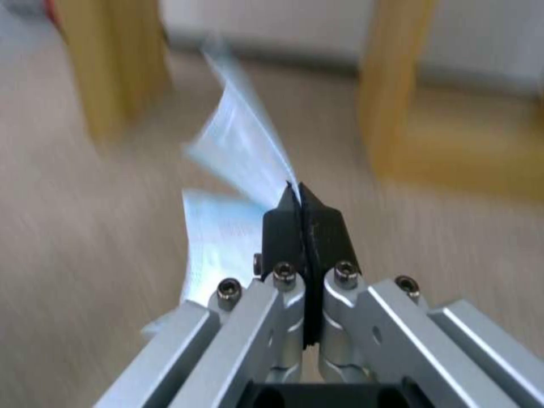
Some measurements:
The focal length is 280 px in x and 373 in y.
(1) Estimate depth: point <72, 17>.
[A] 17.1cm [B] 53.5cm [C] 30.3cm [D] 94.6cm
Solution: B
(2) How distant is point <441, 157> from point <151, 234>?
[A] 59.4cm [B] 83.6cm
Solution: A
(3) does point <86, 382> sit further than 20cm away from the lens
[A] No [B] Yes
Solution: B
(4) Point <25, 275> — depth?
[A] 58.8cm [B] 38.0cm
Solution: B
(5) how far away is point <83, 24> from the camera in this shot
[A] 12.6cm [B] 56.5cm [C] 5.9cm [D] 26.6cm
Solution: B
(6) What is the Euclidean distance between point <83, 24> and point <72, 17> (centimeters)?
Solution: 3.0cm
